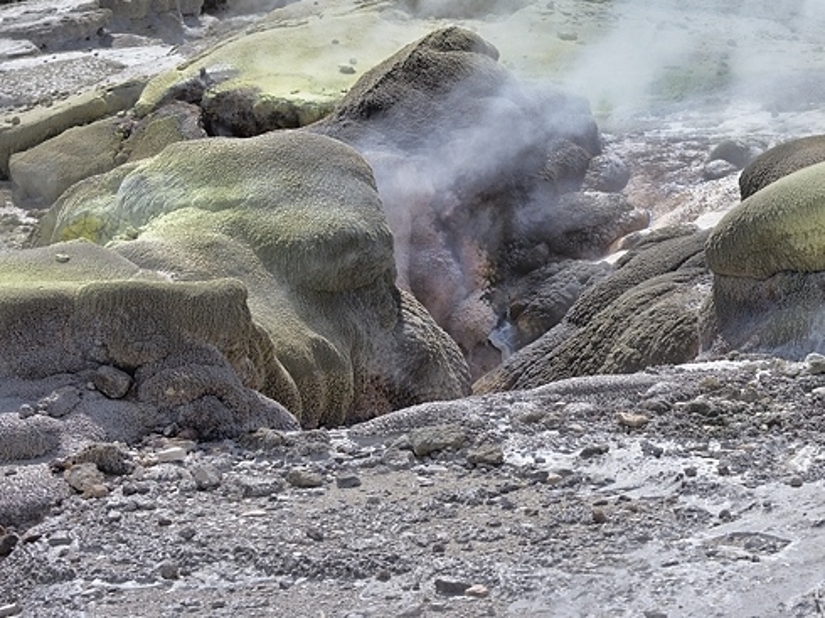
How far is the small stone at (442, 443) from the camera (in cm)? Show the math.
Endpoints: (409, 446), (467, 432)
Actual size: about 15.2 cm
Size in pixels = sqrt((467 - 409)^2 + (446 - 432)^2) = 60 px
Focal length: about 1650 px
Depth = focal length * actual size / size in pixels = 1650 * 15.2 / 60 = 418.0 cm
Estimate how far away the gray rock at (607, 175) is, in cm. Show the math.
Endpoints: (585, 175), (630, 175)
Actual size: about 23.5 cm
Size in pixels = 630 - 585 = 45 px
Depth = focal length * actual size / size in pixels = 1650 * 23.5 / 45 = 861.7 cm
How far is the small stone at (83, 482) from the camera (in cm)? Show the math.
Endpoints: (63, 479), (105, 479)
Actual size: about 10.0 cm
Size in pixels = 105 - 63 = 42 px
Depth = focal length * actual size / size in pixels = 1650 * 10.0 / 42 = 392.9 cm
